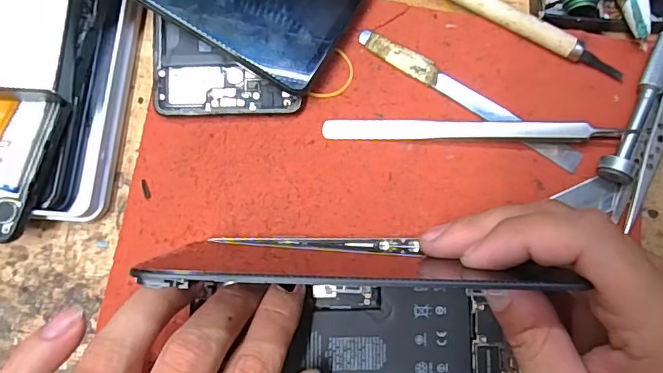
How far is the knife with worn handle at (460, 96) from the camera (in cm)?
24.8
